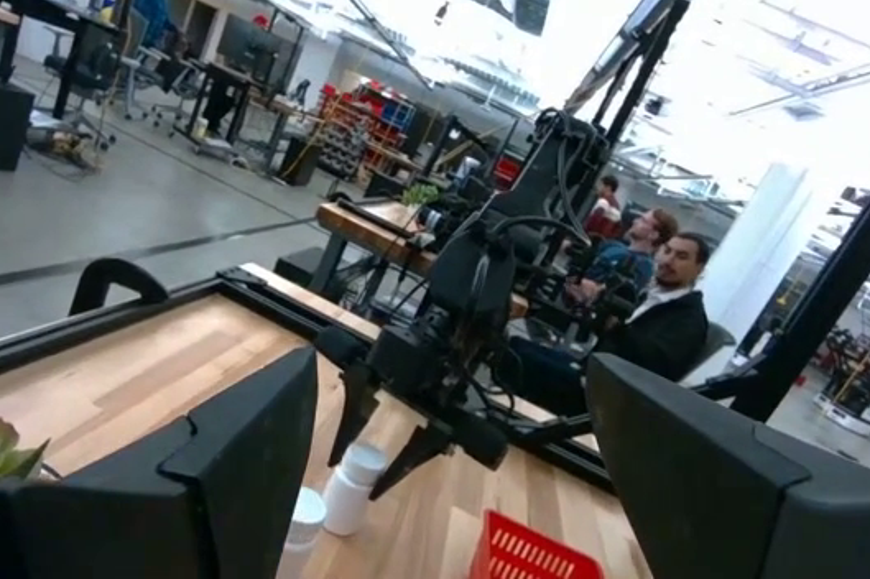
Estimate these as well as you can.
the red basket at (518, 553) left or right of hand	right
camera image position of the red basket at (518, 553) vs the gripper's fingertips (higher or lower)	lower
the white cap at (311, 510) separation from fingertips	29 centimetres
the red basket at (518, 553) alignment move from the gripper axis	8 centimetres to the right, 32 centimetres down
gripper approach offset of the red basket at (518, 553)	26 centimetres
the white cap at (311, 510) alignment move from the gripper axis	8 centimetres to the left, 21 centimetres down
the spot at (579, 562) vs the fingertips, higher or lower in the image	lower
